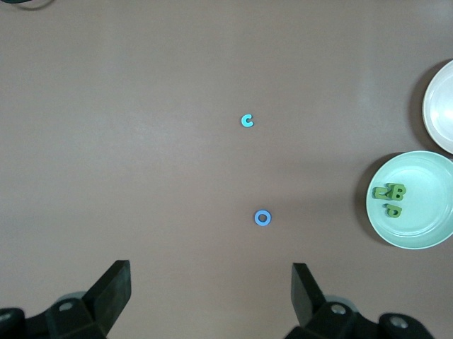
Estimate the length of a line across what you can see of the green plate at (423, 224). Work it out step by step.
True size ≈ 19.6 cm
Edge pixels: (409, 152), (409, 248)
Size in the image = 248 - 152 = 96 px
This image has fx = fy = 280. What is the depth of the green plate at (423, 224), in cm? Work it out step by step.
Distance from the camera = focal length * true size / size in the image = 280 * 19.6 / 96 = 57.2 cm
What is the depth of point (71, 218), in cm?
58.6
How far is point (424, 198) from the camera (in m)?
0.56
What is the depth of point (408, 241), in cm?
55.5
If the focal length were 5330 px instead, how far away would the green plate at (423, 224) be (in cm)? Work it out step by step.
Distance from the camera = focal length * true size / size in the image = 5330 * 19.6 / 96 = 1088.2 cm
